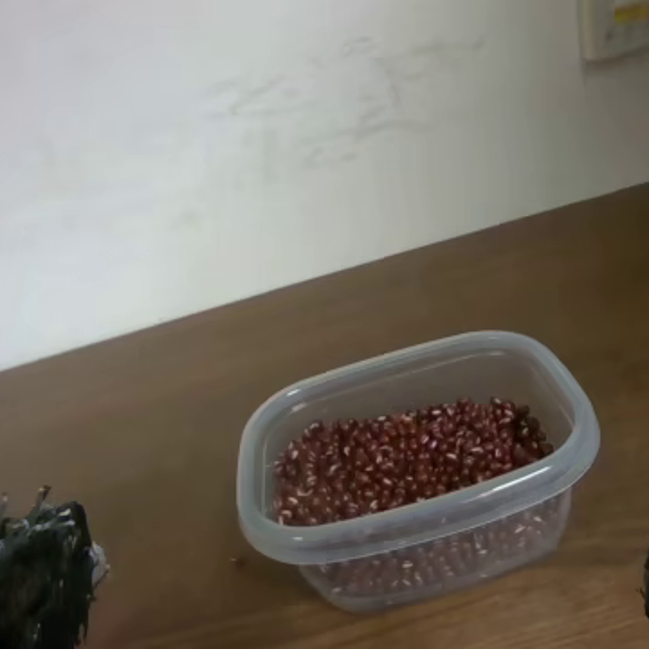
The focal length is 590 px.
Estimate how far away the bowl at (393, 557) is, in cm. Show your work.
True span ≈ 15.2 cm
Opposite edges: (242, 525), (595, 420)
Span in pixels = √((595 − 242)² + (525 − 420)²) = 368 px
Distance from the camera = focal length × true span ÷ span in pixels = 590 × 15.2 ÷ 368 = 24.4 cm
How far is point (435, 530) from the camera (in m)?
0.224
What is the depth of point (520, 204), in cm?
63.2
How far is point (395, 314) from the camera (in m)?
0.522
